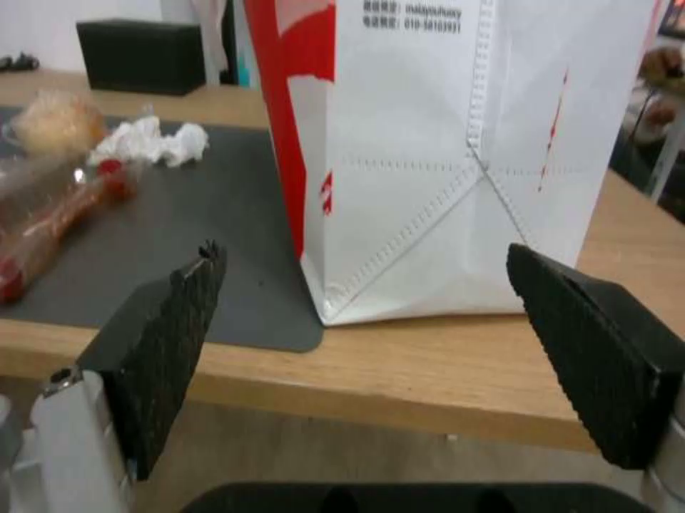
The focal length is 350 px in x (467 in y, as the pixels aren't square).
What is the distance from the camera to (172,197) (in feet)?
1.35

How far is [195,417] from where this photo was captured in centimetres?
110.6

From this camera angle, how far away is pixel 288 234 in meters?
0.37

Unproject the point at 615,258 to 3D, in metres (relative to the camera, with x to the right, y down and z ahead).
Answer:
(0.284, -0.001, 0.360)

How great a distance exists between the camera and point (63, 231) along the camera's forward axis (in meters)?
0.35

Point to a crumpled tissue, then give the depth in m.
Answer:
(153,141), 0.475 m

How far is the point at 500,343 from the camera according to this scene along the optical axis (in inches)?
10.44

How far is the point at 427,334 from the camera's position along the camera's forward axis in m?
0.27

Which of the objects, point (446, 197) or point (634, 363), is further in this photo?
point (446, 197)

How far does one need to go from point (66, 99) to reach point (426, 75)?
18.70 inches

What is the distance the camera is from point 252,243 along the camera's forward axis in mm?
355

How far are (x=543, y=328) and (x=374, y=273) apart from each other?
14.8cm

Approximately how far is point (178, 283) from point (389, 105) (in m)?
0.16

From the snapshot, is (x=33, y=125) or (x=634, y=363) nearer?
(x=634, y=363)

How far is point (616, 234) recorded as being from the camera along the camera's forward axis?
15.52 inches

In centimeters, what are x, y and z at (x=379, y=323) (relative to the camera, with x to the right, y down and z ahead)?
(2.8, 3.8, 27.2)

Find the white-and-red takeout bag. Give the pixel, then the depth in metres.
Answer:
(457, 158), 0.225 metres

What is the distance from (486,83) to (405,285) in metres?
0.11
